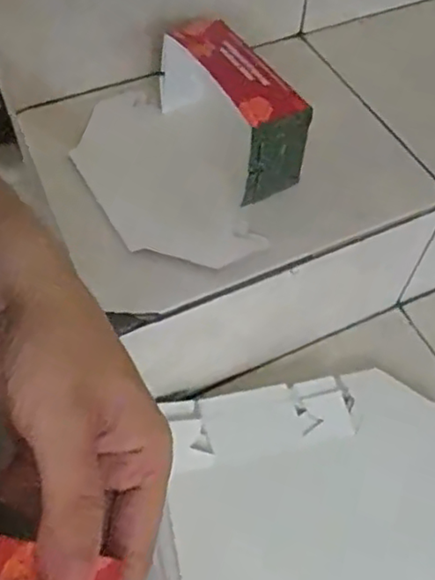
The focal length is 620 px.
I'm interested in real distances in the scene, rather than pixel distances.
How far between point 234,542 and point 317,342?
25.7 cm

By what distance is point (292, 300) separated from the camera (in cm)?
74.4

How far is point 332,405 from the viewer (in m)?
0.765

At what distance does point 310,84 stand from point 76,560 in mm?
647

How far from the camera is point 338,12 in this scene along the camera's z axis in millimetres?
921

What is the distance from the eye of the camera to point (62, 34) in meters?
0.683

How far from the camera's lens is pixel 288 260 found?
24.39 inches

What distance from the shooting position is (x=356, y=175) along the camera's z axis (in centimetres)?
66.7

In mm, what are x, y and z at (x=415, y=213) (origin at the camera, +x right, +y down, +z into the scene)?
(210, -83, 654)

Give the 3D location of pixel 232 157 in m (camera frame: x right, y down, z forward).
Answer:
(0.017, -0.147, 0.670)

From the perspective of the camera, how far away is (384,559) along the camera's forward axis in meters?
0.686

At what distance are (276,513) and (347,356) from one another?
207mm

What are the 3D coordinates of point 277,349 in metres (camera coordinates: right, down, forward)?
(0.076, 0.072, 0.802)

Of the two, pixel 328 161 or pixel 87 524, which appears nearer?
pixel 87 524

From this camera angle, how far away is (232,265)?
0.611 meters

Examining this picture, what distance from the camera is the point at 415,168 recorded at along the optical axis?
0.674 metres

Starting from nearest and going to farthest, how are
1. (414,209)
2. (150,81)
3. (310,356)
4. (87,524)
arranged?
(87,524) → (414,209) → (150,81) → (310,356)

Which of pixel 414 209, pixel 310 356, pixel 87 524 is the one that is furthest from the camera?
pixel 310 356

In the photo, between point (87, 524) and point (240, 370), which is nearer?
point (87, 524)

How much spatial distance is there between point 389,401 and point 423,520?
133 millimetres

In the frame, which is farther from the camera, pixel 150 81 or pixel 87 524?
pixel 150 81

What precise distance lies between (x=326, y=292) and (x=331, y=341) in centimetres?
8.6

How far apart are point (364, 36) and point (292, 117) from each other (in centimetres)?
38.8
